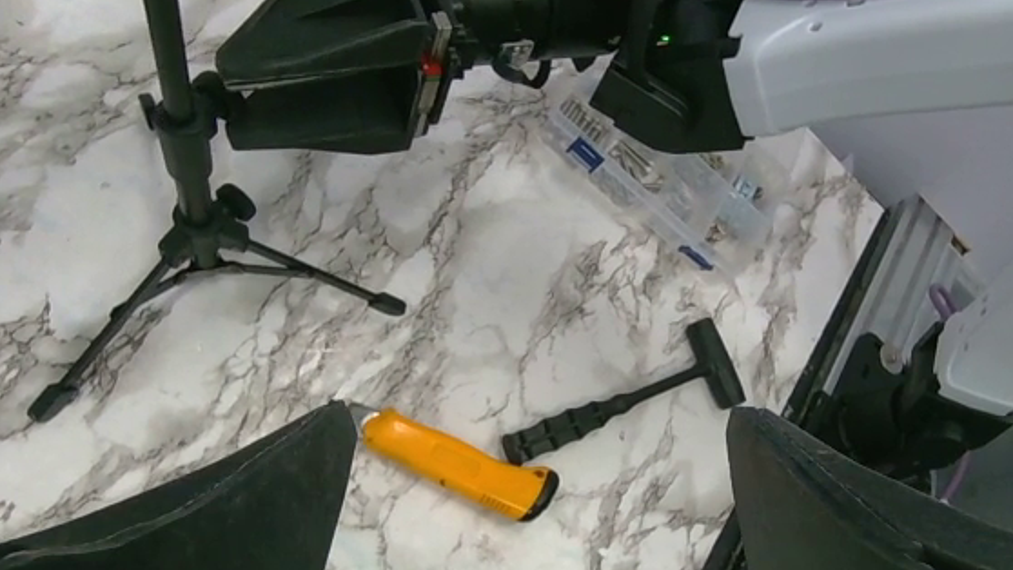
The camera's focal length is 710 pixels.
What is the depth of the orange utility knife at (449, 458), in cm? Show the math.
Actual size ≈ 2.8 cm
Endpoints: (440, 483), (457, 439)
Size in the image = √((457 − 440)² + (483 − 439)²) = 47 px
Distance = focal length × actual size / size in the image = 710 × 2.8 / 47 = 42.3 cm
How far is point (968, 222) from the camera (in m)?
0.767
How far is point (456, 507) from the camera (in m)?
0.446
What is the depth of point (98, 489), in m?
0.362
